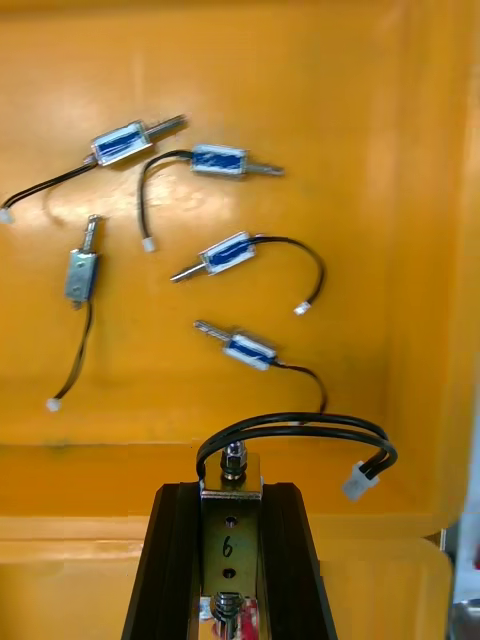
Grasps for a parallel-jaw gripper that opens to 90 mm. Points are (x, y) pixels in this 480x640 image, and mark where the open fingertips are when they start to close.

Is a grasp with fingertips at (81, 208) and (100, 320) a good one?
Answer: No

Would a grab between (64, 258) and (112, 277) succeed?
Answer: Yes

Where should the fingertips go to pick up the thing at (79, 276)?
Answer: [[62, 249], [118, 264]]

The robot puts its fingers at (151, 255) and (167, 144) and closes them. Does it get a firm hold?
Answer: No

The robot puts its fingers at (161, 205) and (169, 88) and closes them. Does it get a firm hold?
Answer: No

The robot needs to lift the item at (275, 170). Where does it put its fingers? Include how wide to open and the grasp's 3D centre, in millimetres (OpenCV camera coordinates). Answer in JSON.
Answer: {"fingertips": [[215, 196], [216, 130]], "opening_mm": 37, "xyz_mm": [-8, -86, 230]}

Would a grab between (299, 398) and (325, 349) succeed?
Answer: No

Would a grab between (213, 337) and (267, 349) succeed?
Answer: No

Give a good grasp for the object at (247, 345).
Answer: [[228, 367], [252, 317]]

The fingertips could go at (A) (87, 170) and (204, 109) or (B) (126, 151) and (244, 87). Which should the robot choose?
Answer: A

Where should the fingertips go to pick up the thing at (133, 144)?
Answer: [[119, 106], [145, 181]]

